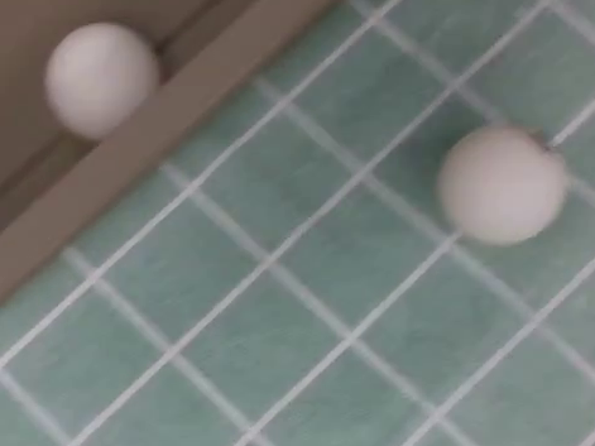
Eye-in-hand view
the loose ball near (x=502, y=183) how wide Answer: Somewhere near 39 mm.
how far away is the loose ball near (x=502, y=183) from the camera in this shot Answer: About 355 mm from the camera.
